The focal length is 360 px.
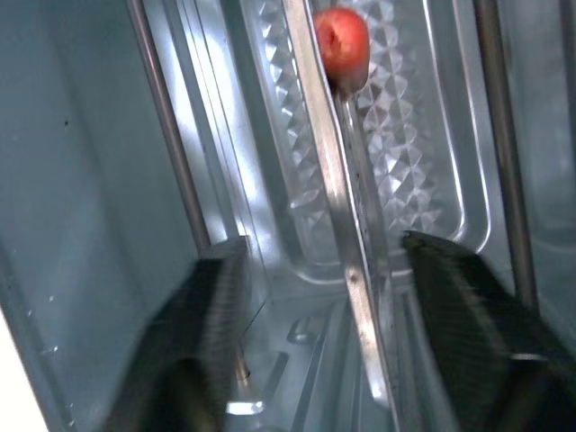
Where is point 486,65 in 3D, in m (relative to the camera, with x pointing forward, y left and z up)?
(0.078, -0.045, 0.033)

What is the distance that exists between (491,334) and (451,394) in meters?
0.016

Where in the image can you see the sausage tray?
(328, 170)

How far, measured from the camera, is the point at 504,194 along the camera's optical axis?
73 mm

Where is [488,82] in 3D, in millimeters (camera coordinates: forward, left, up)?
(79, -46, 30)

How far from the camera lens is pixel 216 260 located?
0.258 feet

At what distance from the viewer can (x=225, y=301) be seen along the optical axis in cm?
6.8

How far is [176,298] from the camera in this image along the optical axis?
0.072 metres

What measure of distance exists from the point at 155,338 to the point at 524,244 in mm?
73

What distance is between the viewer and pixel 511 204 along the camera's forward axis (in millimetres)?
71

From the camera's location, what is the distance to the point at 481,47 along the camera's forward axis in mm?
78

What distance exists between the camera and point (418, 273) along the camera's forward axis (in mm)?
82

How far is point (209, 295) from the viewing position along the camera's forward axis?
0.226 ft
